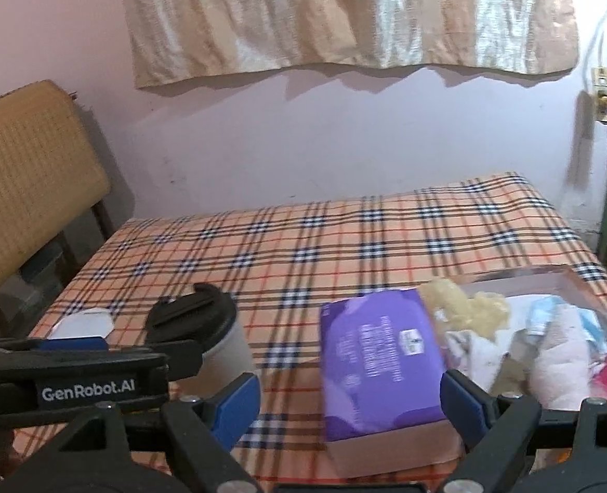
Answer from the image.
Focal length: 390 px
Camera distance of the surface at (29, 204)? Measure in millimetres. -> Approximately 852 mm.
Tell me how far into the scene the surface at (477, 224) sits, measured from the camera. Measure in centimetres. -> Estimated at 55.3 cm.
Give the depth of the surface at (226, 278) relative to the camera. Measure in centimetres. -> The surface at (226, 278) sits about 55.6 cm away.
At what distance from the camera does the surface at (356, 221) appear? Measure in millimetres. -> Somewhere near 624 mm.
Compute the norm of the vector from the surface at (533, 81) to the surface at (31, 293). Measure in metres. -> I get 1.988 m.
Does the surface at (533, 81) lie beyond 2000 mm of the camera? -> no
